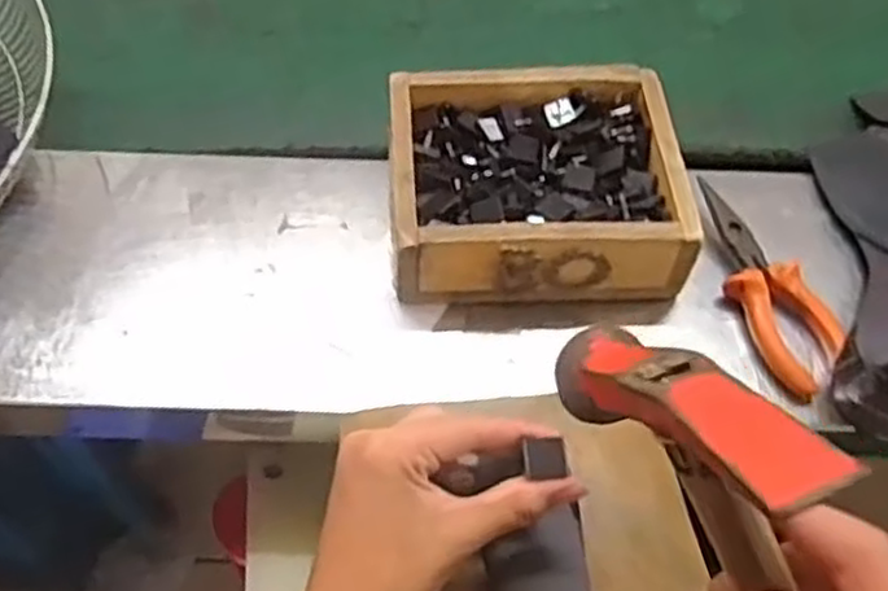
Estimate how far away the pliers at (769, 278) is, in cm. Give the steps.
Edge pixels: (697, 176), (831, 364)
Real size across the view ≈ 14.5 cm
Apparent size = √((831 - 697)² + (364 - 176)²) = 231 px
Focal length ≈ 880 px
Depth = focal length × real size / apparent size = 880 × 14.5 / 231 = 55.2 cm
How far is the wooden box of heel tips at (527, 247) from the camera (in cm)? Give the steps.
Edge pixels: (389, 183), (691, 185)
Real size across the view ≈ 19.7 cm
Apparent size = √((691 - 389)² + (185 - 183)²) = 302 px
Depth = focal length × real size / apparent size = 880 × 19.7 / 302 = 57.4 cm
